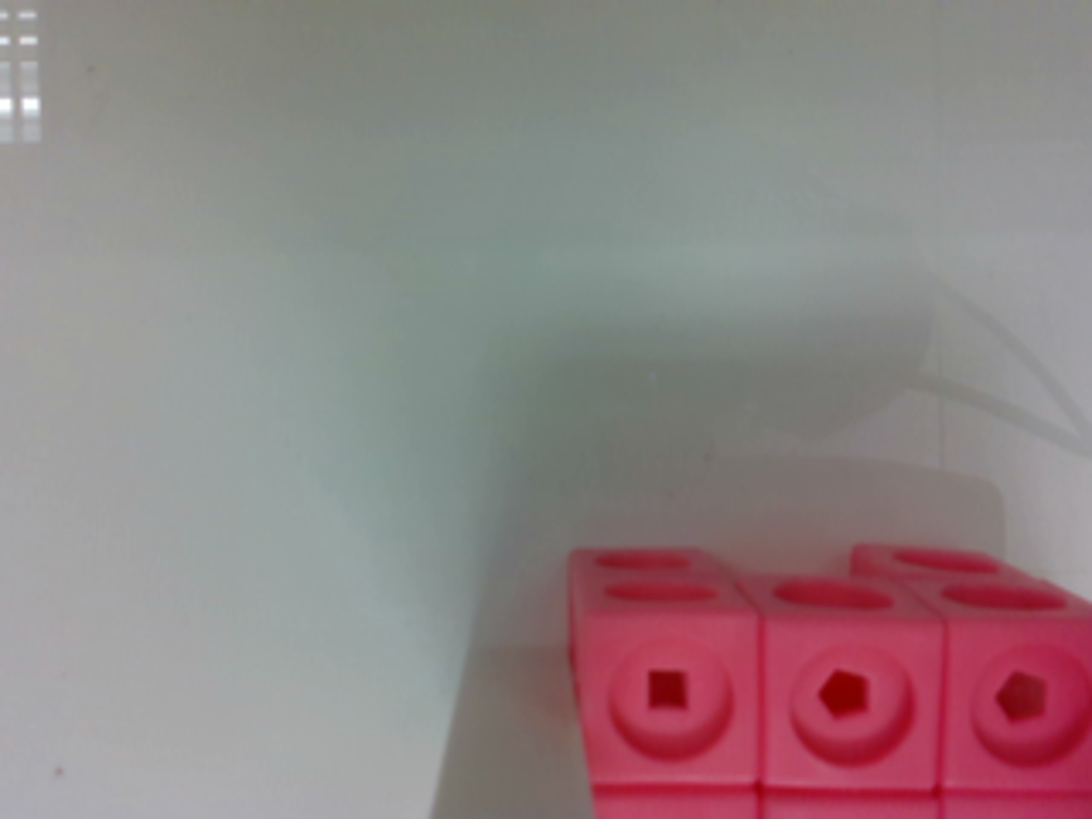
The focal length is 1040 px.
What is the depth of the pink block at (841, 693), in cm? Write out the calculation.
Physical size ≈ 2.4 cm
Endpoints: (841, 581), (841, 786)
Size in the image = 786 - 581 = 205 px
Distance from the camera = focal length · physical size / size in the image = 1040 · 2.4 / 205 = 12.2 cm
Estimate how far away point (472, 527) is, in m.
0.148
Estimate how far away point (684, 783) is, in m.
0.116
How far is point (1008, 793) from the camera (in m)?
0.117
